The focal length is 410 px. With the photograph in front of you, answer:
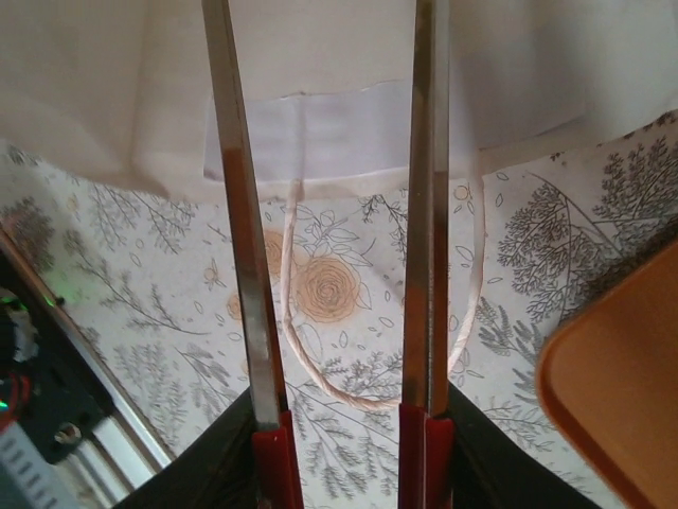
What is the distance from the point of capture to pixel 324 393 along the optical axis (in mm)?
247

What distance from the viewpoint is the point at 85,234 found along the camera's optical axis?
28.3 cm

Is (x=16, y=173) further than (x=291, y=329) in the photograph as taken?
Yes

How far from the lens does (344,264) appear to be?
23.7 centimetres

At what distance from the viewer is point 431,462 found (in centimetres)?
7.1

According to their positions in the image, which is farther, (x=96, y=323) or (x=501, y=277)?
(x=96, y=323)

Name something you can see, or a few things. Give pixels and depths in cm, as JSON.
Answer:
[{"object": "brown tray", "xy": [620, 392], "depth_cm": 20.1}]

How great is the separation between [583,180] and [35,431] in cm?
38.8

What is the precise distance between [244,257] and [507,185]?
17.3 cm

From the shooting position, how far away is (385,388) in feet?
0.778

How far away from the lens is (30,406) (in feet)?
0.962

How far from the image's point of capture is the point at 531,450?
0.219m

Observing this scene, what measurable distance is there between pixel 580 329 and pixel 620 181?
0.243ft

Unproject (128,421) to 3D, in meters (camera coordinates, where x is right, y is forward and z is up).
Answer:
(-0.147, 0.284, -0.113)

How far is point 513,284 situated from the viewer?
21.4cm

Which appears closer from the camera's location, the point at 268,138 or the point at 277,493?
the point at 277,493

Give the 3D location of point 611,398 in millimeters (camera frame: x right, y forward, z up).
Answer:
(134, 202, -69)

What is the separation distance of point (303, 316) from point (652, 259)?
0.180m
